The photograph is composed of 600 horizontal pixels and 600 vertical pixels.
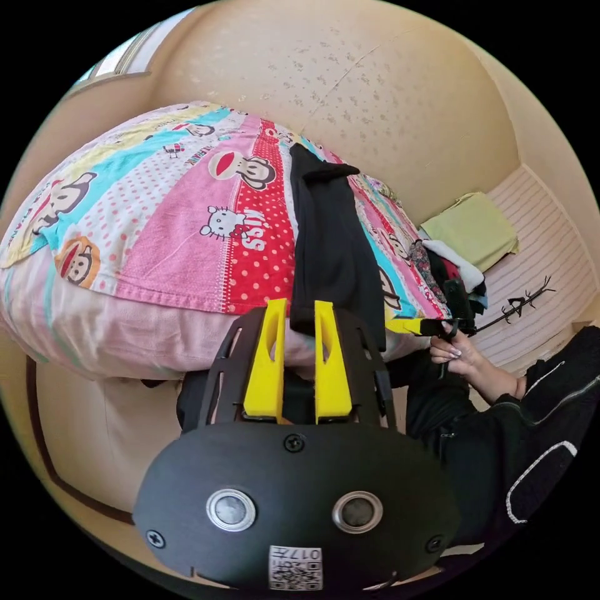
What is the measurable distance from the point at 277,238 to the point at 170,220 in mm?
154

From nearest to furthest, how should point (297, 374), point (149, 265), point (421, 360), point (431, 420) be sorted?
point (149, 265) → point (297, 374) → point (431, 420) → point (421, 360)

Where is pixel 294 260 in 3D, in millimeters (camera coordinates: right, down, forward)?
(-11, -65, 247)

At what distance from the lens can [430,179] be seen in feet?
4.294

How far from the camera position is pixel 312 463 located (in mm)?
40

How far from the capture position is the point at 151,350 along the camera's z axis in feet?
0.425

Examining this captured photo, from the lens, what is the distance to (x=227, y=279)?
18.0 cm

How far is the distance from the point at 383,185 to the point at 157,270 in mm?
1719

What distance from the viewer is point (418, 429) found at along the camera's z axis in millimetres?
355

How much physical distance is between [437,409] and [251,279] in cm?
55.2

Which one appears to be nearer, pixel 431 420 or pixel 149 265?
pixel 149 265

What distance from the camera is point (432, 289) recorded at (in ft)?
2.240

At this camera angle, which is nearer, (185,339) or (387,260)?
(185,339)

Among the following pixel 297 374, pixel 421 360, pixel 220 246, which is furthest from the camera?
pixel 421 360

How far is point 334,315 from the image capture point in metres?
0.108

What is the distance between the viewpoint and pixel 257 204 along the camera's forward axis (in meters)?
0.278

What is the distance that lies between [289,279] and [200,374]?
15.7 cm

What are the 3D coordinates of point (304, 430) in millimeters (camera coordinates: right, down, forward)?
(1, 40, 50)

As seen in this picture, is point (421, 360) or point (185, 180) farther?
point (421, 360)

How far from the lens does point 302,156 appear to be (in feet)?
1.638

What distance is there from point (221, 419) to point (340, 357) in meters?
0.059

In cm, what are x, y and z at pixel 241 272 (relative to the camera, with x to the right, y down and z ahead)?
(-6.9, -3.9, 19.3)

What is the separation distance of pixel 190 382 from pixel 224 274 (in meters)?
0.128
